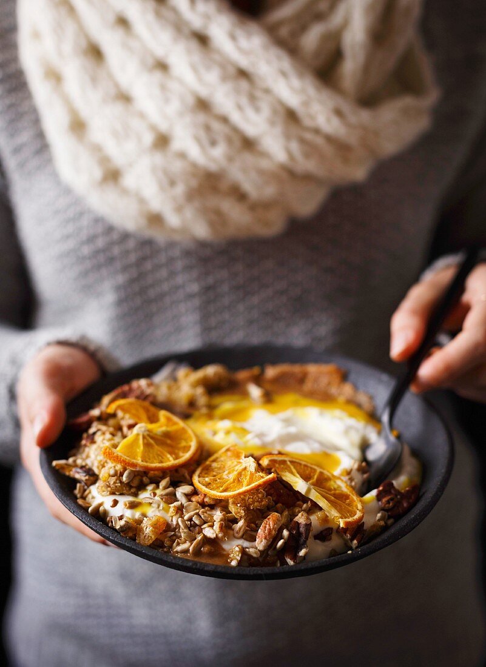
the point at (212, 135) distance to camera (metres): 0.474
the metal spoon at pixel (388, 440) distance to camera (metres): 0.400
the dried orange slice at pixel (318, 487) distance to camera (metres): 0.349
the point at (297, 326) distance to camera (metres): 0.562
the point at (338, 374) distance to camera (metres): 0.453
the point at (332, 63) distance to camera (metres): 0.517
